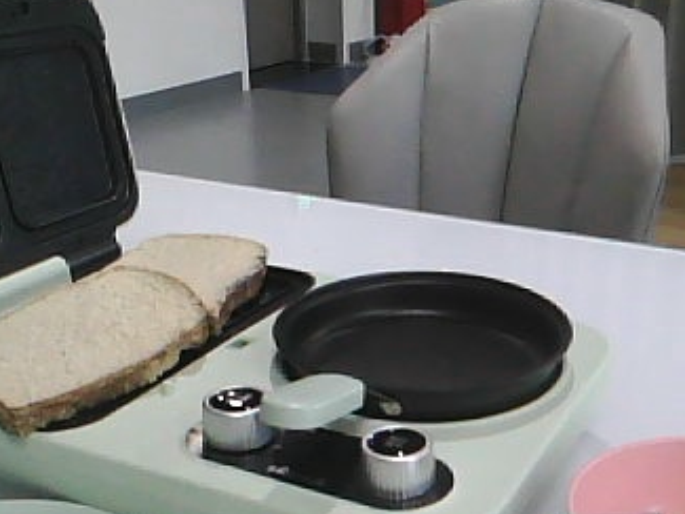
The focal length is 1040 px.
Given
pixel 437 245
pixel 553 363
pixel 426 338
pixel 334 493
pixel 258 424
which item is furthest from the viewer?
pixel 437 245

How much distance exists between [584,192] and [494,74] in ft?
0.742

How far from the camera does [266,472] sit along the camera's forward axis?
1.515 feet

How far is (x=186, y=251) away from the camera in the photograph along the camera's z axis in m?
0.703

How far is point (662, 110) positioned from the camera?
4.162 ft

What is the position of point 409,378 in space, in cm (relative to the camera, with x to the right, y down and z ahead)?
(3.6, 6.5, 55.5)

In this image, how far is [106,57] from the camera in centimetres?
74.8

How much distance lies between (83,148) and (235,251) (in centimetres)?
12.9

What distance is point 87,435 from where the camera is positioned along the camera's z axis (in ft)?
1.650

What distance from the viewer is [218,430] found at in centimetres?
48.0

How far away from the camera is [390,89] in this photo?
4.782ft

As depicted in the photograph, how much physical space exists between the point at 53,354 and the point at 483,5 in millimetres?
1057

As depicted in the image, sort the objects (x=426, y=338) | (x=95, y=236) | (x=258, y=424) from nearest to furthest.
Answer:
(x=258, y=424) → (x=426, y=338) → (x=95, y=236)

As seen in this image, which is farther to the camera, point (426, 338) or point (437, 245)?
point (437, 245)

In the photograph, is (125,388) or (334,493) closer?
(334,493)

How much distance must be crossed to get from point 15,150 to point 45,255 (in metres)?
0.069

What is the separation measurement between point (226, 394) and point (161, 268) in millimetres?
200

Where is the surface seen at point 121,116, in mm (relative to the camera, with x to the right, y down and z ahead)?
(-158, -99, 757)

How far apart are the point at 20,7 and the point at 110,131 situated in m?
0.107

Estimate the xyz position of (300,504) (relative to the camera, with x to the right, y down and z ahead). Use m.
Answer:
(-0.018, 0.106, 0.438)

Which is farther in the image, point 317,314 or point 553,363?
point 317,314

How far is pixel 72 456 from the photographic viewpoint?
494 millimetres

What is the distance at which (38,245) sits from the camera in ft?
2.249
